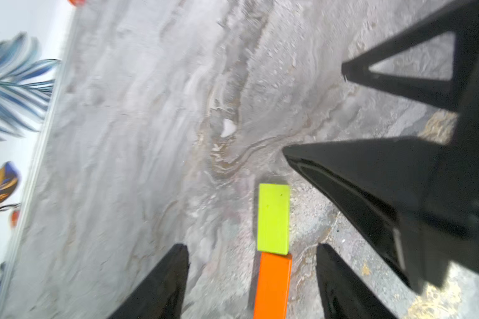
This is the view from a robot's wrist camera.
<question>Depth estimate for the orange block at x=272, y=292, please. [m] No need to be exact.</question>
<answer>Its depth is about 0.19 meters.</answer>
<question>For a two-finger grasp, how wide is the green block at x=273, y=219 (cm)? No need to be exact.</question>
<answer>Just about 3 centimeters.</answer>
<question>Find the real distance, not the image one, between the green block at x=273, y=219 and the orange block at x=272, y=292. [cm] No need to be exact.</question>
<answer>Best guess: 6 centimeters.</answer>
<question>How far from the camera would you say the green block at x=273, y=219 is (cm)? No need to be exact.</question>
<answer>I'd say 20 centimeters.</answer>
